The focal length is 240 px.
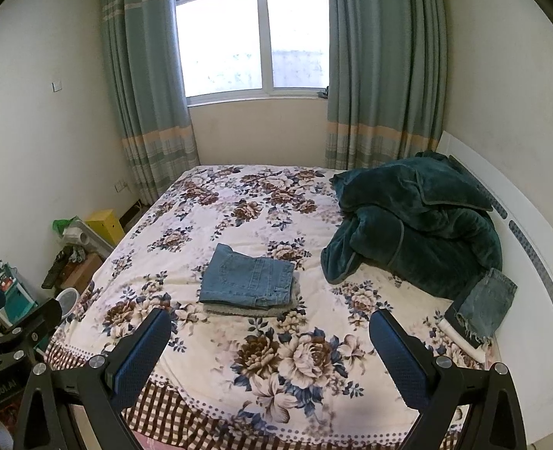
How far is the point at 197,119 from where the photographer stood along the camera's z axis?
1.834 m

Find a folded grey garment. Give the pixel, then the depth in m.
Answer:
(248, 311), 0.759 m

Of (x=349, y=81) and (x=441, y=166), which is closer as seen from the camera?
(x=441, y=166)

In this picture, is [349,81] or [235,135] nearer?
[349,81]

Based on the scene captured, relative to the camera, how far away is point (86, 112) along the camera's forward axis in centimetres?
140.1

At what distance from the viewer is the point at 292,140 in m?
1.811

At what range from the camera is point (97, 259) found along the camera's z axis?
1.428 m

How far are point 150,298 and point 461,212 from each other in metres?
1.306

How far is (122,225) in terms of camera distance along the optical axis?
2.061 meters

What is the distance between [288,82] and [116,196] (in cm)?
192.6

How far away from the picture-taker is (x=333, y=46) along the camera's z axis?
4.048 feet

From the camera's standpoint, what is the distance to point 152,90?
1.568 meters

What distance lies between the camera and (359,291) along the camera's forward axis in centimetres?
84.1

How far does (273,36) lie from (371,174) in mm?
1448

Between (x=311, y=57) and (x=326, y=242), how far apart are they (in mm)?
1488

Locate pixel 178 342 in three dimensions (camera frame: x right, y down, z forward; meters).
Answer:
(-0.329, 0.387, 0.675)

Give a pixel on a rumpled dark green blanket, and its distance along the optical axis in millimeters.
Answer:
(414, 227), 821 millimeters

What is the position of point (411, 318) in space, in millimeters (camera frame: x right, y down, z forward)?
(498, 331, 722)

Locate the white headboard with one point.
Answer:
(534, 289)

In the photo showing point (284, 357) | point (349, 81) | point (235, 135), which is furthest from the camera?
point (235, 135)
